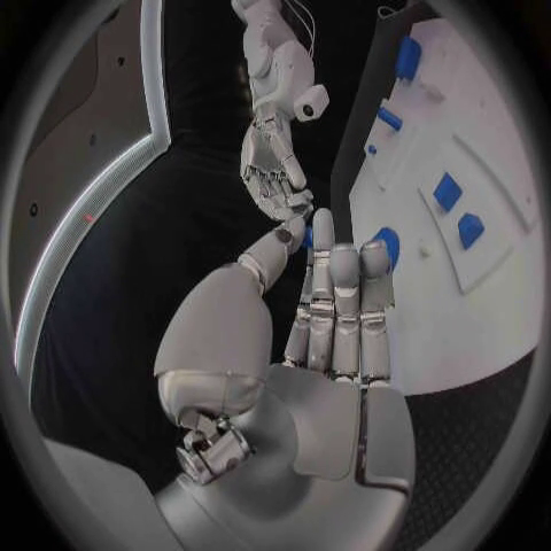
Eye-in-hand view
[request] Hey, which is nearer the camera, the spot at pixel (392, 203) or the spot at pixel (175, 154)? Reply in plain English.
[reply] In this photo, of the spot at pixel (392, 203) and the spot at pixel (175, 154), the one closer to the camera is the spot at pixel (392, 203).
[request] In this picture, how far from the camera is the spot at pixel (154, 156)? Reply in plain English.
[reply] The range from the camera to the spot at pixel (154, 156) is 1.28 meters.
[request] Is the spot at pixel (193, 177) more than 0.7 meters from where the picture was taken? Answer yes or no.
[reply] Yes.
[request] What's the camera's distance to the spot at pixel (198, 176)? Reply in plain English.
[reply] From the viewpoint of this photo, the spot at pixel (198, 176) is 1.26 meters away.
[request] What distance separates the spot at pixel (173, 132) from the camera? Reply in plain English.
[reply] In this image, the depth of the spot at pixel (173, 132) is roughly 1.31 meters.
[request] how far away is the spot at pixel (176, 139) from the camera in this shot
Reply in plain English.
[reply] The camera sees the spot at pixel (176, 139) at a depth of 1.37 meters.
